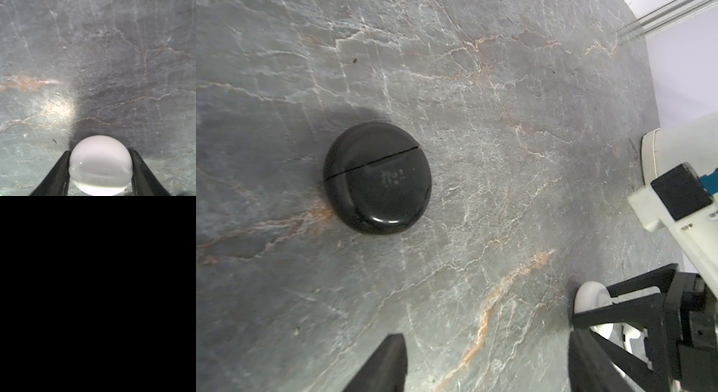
Which way must you shift to be aligned with the black charging case near column 377, row 177: left or right? Reply in plain English.
The answer is left.
Tell me the distance from the viewpoint to the black charging case near column 377, row 177. Reply in plain English.
Approximately 123 millimetres.
In the camera's picture, would you move the gripper up or down to point at the black charging case near column 377, row 177? Reply in plain English.
It has to go up to point at the black charging case near column 377, row 177.
